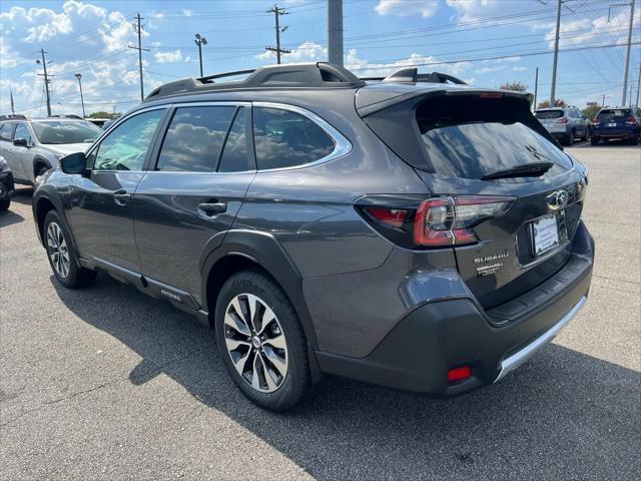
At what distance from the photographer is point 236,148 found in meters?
2.99

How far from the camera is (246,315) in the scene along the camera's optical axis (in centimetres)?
290

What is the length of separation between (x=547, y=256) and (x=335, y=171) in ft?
4.12

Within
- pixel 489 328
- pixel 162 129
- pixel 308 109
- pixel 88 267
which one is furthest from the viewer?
pixel 88 267

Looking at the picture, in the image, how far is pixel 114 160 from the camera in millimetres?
4055

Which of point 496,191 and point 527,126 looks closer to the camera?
point 496,191

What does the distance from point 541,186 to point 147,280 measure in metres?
2.70

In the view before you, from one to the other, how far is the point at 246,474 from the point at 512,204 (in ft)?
5.88

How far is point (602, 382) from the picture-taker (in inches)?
125

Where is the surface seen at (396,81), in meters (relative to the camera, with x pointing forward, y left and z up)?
(2.77, -0.41, 0.86)

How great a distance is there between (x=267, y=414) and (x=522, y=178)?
1876mm

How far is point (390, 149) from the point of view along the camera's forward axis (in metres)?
2.33

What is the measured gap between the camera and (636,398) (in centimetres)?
301

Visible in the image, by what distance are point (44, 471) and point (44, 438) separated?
0.29 m

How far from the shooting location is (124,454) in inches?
102

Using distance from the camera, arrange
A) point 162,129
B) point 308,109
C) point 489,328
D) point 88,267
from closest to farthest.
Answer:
point 489,328, point 308,109, point 162,129, point 88,267

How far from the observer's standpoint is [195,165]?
10.6 ft

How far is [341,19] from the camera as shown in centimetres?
852

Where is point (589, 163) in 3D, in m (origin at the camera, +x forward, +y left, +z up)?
(15.70, -8.30, 2.37)

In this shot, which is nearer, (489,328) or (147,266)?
(489,328)

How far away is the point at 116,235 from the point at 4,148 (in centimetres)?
961

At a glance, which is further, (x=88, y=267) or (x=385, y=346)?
(x=88, y=267)

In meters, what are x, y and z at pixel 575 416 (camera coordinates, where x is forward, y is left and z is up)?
(2.84, -1.43, -0.98)
